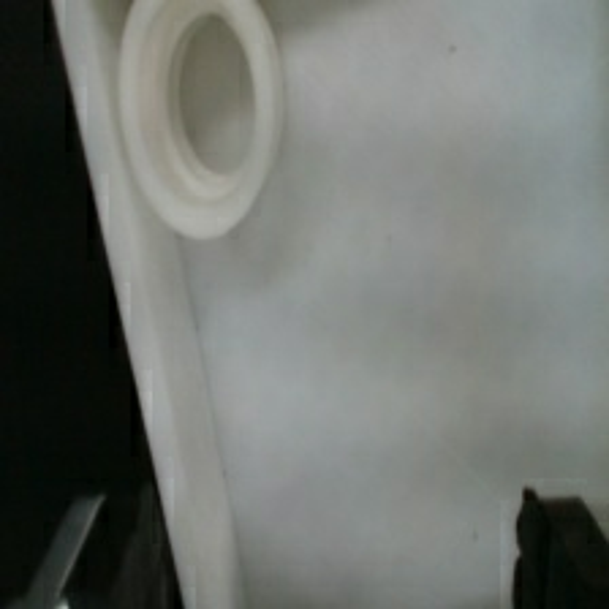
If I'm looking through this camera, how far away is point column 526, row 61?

11.3 cm

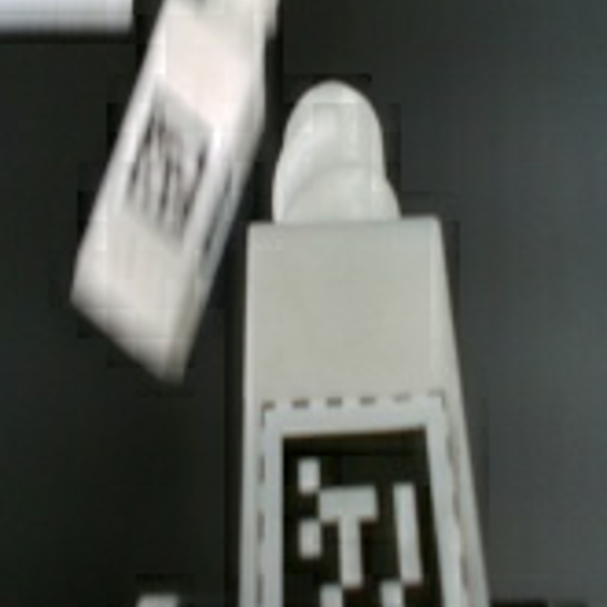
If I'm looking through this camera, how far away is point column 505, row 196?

21.2 cm

